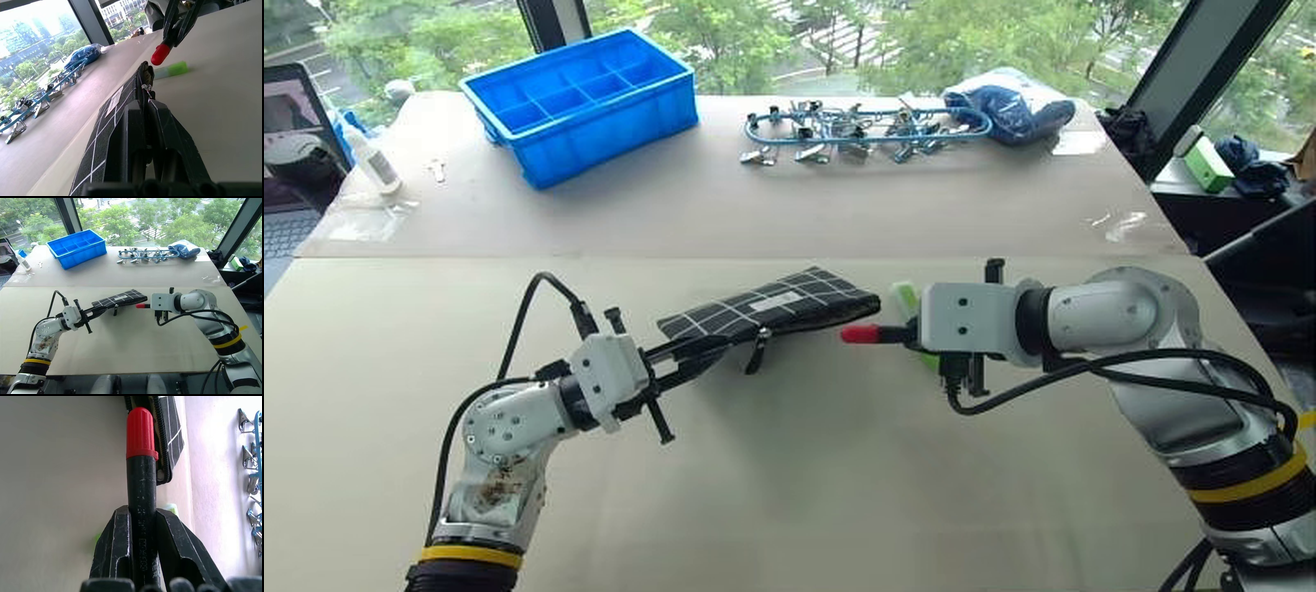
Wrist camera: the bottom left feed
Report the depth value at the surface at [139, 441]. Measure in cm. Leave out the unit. 8.9
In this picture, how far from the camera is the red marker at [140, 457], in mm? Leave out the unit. 88
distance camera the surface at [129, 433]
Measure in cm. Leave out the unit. 9.3
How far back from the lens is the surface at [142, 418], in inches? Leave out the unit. 3.6
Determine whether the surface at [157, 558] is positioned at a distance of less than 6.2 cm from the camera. No
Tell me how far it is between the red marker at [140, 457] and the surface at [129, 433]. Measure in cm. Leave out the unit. 1.7
